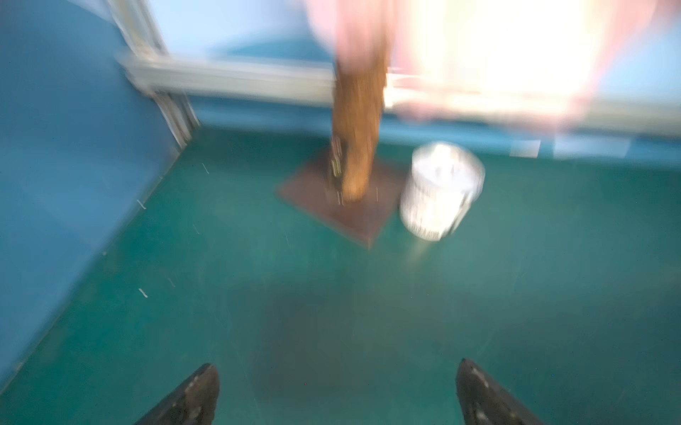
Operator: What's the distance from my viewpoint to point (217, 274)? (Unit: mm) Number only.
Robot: 238
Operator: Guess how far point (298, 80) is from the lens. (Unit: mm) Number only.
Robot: 316
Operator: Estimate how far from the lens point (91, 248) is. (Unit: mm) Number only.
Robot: 252
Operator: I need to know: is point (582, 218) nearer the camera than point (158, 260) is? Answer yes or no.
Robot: no
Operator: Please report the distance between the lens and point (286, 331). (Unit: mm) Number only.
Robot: 210
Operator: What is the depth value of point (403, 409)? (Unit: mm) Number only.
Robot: 180
